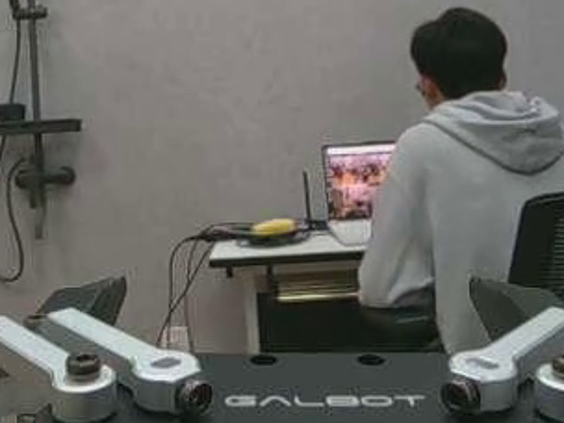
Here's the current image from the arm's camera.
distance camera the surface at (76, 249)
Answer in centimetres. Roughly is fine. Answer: 229
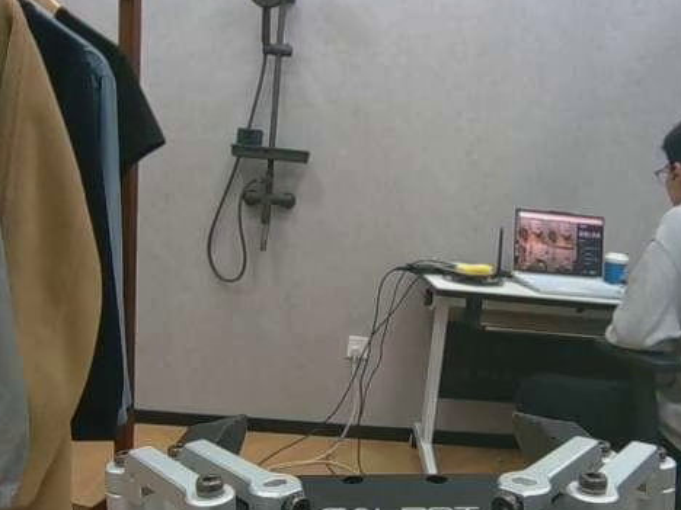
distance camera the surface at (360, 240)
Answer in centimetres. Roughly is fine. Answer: 215
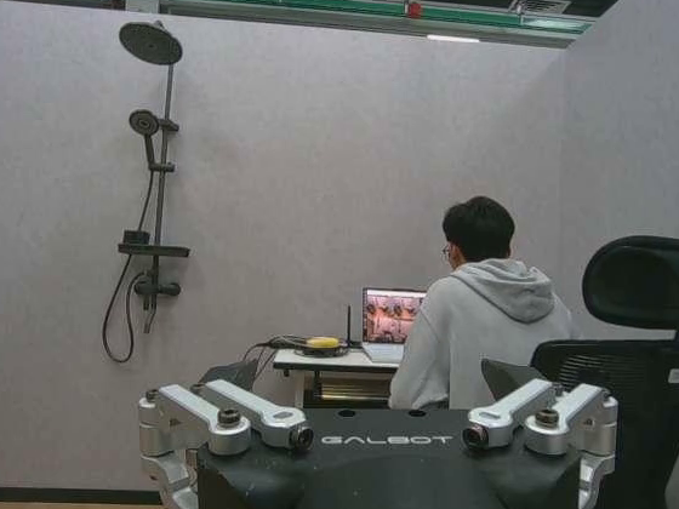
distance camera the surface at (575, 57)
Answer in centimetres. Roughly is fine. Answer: 203
